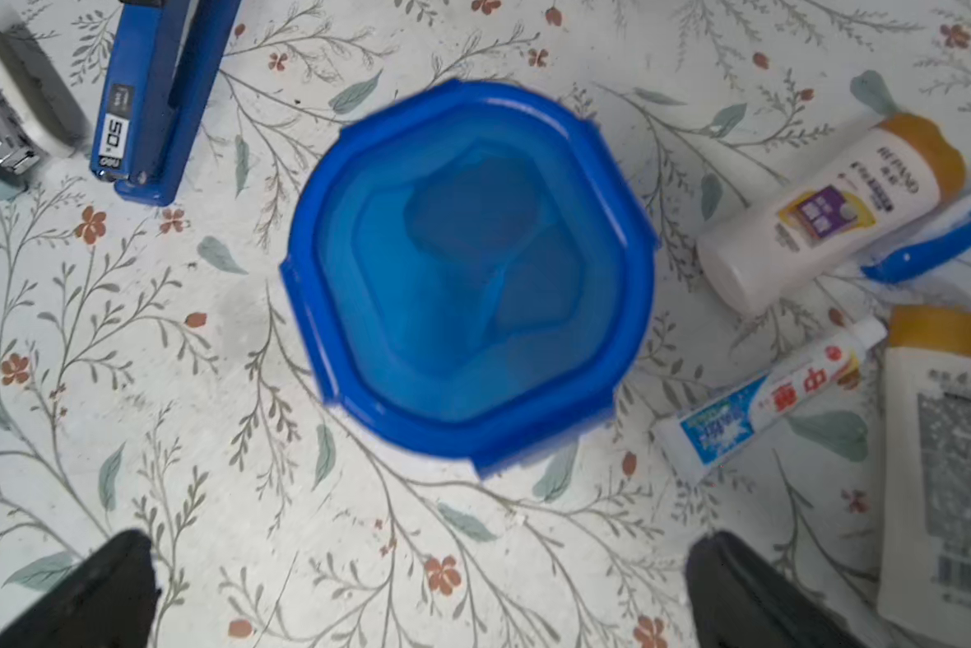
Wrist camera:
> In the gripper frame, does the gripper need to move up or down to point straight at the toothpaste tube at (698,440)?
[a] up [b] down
b
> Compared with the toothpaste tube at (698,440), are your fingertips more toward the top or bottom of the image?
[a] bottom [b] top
a
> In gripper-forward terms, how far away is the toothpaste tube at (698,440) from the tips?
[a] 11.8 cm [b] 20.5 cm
a
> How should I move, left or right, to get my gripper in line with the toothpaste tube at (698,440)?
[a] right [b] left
a
